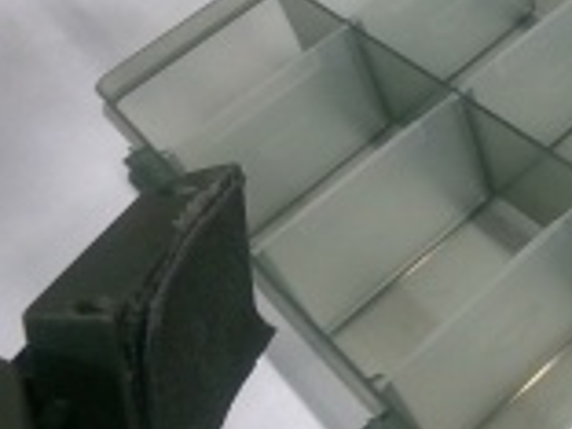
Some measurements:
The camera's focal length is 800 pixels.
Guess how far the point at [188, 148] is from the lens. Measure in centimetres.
About 22.0 centimetres from the camera.

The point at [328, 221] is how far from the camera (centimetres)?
19.1 centimetres or so.

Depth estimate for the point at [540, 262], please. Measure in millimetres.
Its depth is about 159 millimetres.

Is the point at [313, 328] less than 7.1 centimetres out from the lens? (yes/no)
No.

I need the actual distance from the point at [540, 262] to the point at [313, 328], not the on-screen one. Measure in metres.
That's roughly 0.049 metres.

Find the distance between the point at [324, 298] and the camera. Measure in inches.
The depth is 8.0 inches.

